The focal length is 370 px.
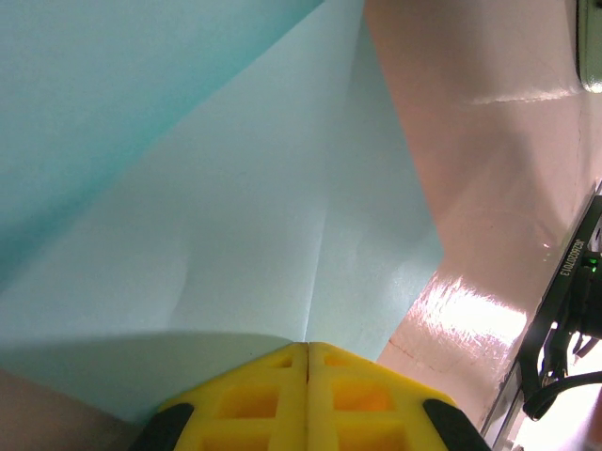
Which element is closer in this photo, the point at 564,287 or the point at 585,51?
the point at 585,51

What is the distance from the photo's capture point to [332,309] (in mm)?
102

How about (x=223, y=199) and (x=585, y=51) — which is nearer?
(x=223, y=199)

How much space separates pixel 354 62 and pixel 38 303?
85 mm

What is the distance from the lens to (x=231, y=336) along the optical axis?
0.080m

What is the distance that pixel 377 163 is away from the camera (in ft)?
0.350

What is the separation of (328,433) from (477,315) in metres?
0.143

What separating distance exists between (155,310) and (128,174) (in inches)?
0.99

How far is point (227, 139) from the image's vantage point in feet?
0.240

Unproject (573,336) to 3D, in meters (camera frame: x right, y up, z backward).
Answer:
(0.198, -0.082, -0.267)

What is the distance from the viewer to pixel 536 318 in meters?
0.247

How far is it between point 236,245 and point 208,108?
0.028 m

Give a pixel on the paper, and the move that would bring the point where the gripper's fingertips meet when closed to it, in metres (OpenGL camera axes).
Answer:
(235, 188), offset (-0.015, 0.042, 0.018)

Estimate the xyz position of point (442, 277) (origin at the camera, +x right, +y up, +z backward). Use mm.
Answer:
(55, -21, -145)

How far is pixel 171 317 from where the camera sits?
7.0cm

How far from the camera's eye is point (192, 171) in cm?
6.9

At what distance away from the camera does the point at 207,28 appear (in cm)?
6.7

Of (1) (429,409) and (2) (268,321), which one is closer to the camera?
(1) (429,409)
